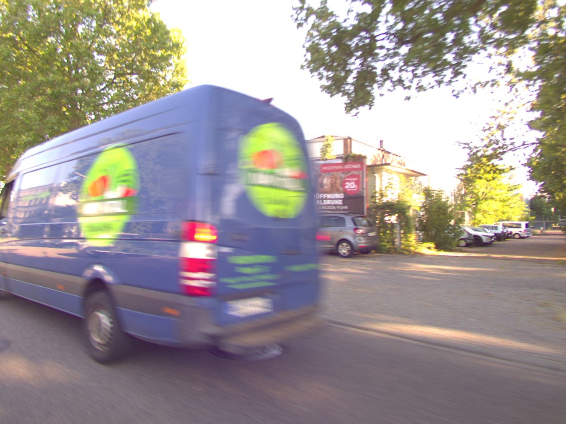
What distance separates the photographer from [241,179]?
8.61ft

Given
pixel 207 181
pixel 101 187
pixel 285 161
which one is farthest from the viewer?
pixel 101 187

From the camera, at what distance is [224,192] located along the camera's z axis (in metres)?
2.66

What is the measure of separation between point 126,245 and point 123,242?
61mm

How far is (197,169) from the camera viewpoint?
291cm

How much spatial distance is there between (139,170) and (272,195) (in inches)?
63.9

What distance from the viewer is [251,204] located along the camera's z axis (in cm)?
247

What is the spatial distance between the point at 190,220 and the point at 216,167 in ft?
1.48

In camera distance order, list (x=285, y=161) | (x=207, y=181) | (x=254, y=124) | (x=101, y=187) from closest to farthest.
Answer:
(x=285, y=161) → (x=254, y=124) → (x=207, y=181) → (x=101, y=187)

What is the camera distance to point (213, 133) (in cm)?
287

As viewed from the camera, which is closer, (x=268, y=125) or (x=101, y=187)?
(x=268, y=125)

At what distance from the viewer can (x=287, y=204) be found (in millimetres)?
2381

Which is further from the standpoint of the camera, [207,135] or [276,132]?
[207,135]

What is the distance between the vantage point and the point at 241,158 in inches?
104

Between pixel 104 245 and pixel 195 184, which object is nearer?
pixel 195 184

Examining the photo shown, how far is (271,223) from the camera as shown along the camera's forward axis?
2.36 m

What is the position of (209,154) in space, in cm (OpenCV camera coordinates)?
(-57, -43, 288)

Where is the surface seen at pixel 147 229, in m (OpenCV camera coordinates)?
(-1.18, 0.15, 3.18)

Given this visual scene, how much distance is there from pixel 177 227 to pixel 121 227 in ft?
2.76

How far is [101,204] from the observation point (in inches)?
146

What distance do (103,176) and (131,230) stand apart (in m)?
0.83

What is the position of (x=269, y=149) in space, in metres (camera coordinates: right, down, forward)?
(-0.09, -0.41, 2.52)

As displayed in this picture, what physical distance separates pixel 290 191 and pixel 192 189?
0.89 m
